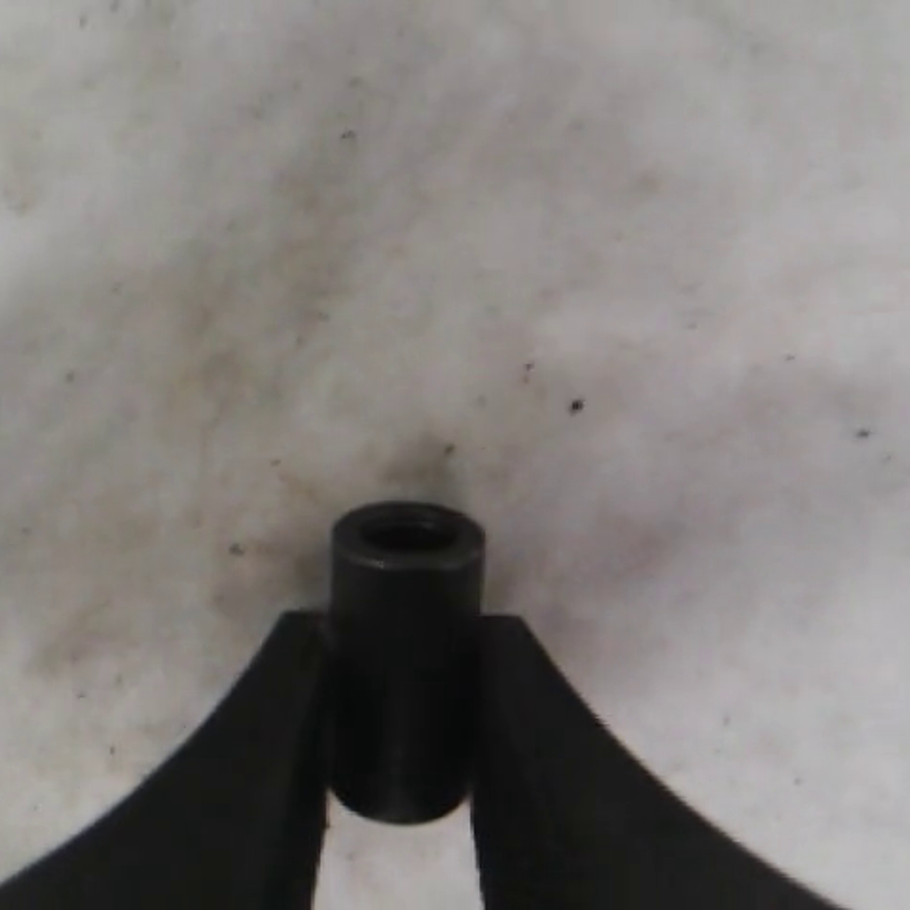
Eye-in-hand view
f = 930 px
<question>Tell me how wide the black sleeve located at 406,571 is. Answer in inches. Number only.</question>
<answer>0.6</answer>
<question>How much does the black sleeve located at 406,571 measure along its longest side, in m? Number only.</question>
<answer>0.036</answer>
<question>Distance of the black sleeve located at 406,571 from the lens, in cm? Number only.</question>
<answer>9.9</answer>
